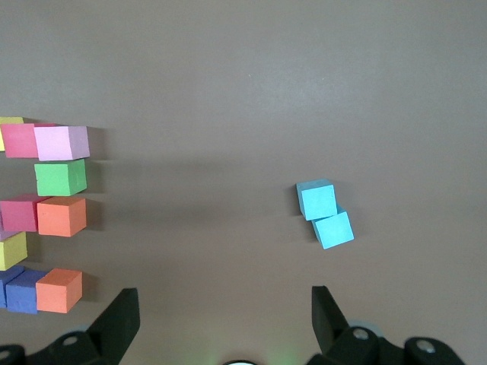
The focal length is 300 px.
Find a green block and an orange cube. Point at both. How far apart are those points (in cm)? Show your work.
Green block: at (59, 178), depth ≈ 52.4 cm
Orange cube: at (59, 289), depth ≈ 57.3 cm
Difference in the image plane ≈ 22.0 cm
Depth difference = 57.3 - 52.4 = 4.9 cm
Total distance = √(difference in the image plane² + depth difference²) = √(22.0² + 4.9²) = 22.5 cm
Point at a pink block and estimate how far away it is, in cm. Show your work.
Pixel: (19, 137)
Edges: (27, 124), (27, 157)
Size in pixels = 157 - 124 = 33 px
Real size ≈ 5.9 cm
Distance = focal length · real size / size in pixels = 300 · 5.9 / 33 = 53.6 cm
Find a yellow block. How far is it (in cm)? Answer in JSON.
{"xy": [12, 246], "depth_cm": 57.6}
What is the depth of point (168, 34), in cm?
53.0
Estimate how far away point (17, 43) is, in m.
0.533
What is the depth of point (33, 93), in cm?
55.3
